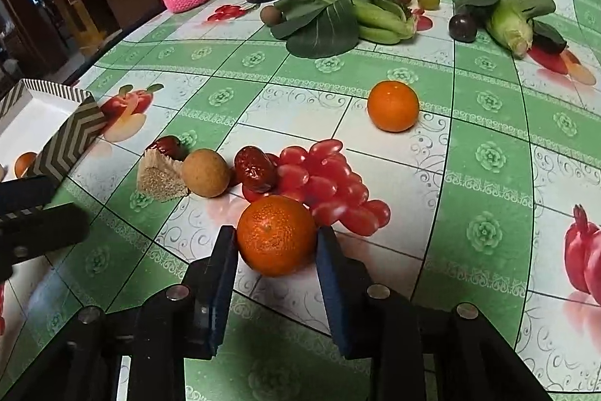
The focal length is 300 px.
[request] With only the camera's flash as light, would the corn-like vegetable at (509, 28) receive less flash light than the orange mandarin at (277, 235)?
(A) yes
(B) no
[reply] (A)
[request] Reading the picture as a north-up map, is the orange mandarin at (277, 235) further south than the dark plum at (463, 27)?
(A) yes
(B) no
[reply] (A)
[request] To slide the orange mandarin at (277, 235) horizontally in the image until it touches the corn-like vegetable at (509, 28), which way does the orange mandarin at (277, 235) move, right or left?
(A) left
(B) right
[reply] (B)
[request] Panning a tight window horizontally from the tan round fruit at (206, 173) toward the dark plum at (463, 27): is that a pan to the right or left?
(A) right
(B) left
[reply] (A)
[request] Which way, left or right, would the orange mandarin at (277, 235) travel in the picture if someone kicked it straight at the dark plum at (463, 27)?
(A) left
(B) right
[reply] (B)
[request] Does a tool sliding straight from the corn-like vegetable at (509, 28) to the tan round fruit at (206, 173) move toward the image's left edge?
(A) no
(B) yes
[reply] (B)
